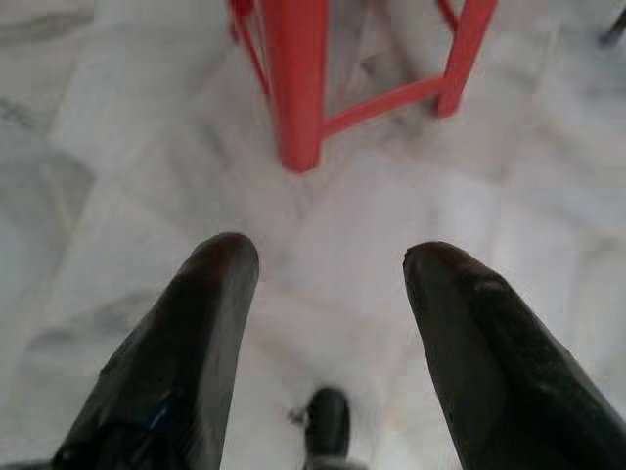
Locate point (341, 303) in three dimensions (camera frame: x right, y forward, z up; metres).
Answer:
(0.048, 0.665, -0.123)

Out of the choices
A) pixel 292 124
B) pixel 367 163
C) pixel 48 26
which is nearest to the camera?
pixel 292 124

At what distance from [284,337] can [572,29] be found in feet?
2.62

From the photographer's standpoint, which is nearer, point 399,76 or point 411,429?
point 411,429

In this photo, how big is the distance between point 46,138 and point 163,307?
2.971 ft

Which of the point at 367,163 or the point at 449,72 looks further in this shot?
the point at 367,163

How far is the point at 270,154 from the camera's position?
0.73 meters

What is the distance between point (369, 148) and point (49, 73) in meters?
0.67

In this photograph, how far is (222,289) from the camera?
73mm

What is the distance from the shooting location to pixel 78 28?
2.691ft

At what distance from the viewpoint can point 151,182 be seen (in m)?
0.75

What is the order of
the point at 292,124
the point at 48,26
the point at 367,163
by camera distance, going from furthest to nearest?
the point at 48,26 → the point at 367,163 → the point at 292,124

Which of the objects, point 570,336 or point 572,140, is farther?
point 572,140

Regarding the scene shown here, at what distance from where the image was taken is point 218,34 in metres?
0.80

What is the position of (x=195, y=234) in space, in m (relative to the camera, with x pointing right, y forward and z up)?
(-0.209, 0.703, -0.008)

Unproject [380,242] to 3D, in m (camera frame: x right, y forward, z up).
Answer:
(0.116, 0.678, -0.021)

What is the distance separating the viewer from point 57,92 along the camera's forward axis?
80.4 cm

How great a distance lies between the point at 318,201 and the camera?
0.70m

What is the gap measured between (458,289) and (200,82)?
81.7 centimetres

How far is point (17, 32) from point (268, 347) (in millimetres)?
829

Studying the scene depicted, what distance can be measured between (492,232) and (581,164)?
0.756 feet

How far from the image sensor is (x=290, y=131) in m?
0.59

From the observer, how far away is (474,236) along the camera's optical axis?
676 mm
